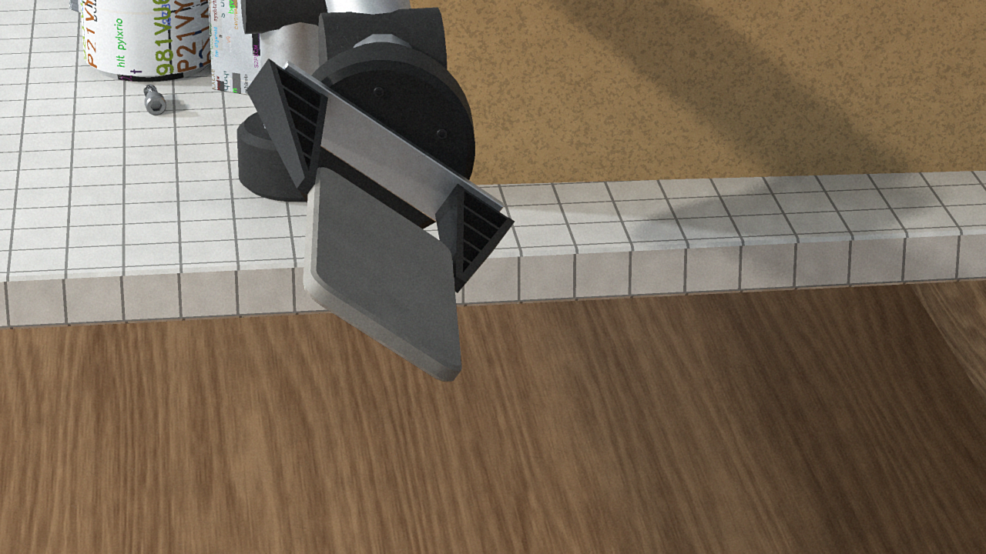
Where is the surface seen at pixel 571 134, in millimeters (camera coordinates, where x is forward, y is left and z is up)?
(1575, -44, 79)

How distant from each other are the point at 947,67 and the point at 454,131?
16.57 inches

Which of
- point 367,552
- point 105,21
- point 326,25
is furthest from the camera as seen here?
point 367,552

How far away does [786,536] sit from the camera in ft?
8.297

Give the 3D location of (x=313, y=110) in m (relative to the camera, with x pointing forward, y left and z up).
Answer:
(1.219, 0.077, 0.072)

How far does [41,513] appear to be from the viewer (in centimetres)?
257.3

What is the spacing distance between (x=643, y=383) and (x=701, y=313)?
0.606 feet

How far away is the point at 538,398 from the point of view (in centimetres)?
279.2

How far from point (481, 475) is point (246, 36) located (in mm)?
1001

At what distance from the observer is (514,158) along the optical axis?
1.578 m

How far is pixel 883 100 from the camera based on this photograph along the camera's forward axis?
62.20 inches

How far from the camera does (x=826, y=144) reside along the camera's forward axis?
1.588 metres

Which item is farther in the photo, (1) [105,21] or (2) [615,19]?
(1) [105,21]

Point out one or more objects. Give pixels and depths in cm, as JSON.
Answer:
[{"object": "phone", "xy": [381, 275], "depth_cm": 109.1}]

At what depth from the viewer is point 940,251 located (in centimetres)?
152.1

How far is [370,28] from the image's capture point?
1.375 meters

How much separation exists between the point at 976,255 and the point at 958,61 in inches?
4.69

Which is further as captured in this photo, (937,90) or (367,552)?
(367,552)
